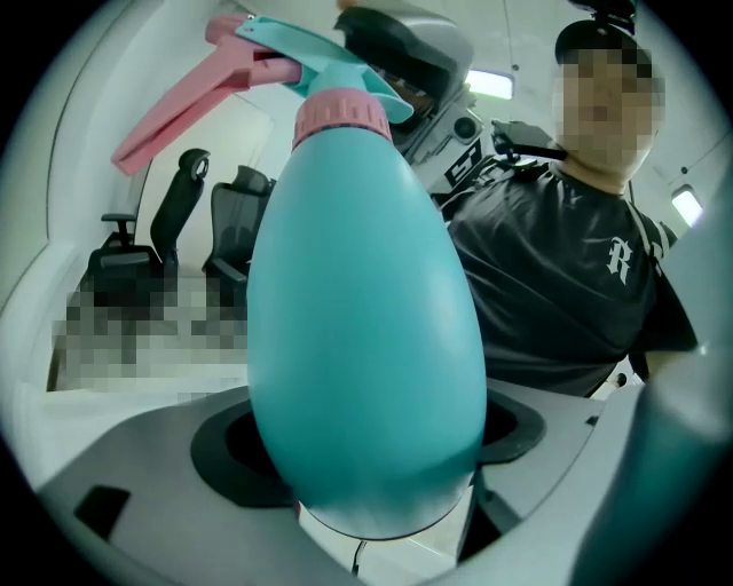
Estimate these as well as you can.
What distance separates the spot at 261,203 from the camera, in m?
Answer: 1.174 m
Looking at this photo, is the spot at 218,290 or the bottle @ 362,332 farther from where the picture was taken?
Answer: the spot at 218,290
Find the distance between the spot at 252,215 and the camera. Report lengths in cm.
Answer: 112.5 cm
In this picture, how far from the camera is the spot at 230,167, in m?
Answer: 1.179 m
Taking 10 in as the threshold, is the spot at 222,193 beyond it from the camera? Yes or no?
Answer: yes
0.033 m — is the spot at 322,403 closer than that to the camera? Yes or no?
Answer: no
